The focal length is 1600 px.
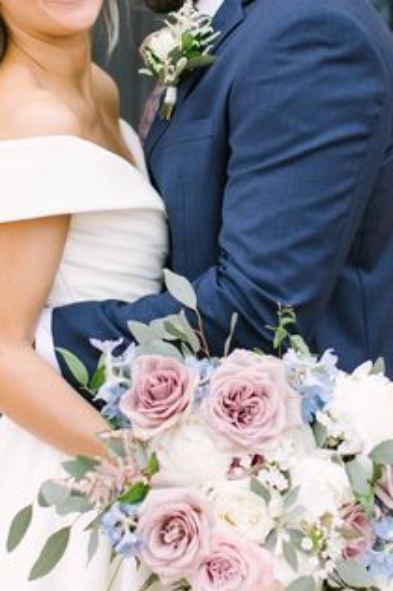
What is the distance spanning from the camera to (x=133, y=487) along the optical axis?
214 centimetres

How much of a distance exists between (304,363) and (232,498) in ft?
0.67

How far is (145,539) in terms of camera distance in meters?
2.11

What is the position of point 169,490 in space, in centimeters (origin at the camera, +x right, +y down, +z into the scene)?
(-4, 26, 211)

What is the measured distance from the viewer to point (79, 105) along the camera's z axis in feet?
8.83

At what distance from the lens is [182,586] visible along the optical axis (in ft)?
7.09

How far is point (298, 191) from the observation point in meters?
2.27

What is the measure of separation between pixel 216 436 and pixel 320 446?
0.48 ft

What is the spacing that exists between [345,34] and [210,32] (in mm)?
253

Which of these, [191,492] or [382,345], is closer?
[191,492]

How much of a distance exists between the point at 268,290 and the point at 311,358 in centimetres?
13

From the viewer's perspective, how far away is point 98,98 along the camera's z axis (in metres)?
2.85

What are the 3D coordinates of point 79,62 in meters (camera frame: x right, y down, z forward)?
(-0.20, -0.40, 2.70)

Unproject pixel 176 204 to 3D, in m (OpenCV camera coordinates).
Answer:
(-0.03, -0.14, 2.46)

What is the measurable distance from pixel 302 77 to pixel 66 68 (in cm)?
53

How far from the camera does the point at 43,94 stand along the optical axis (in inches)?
99.4

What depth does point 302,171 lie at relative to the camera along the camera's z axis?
227 centimetres

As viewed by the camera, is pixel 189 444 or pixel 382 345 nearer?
pixel 189 444

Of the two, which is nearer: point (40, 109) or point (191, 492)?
point (191, 492)

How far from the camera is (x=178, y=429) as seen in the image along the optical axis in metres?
2.14

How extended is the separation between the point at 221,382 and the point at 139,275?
44 cm
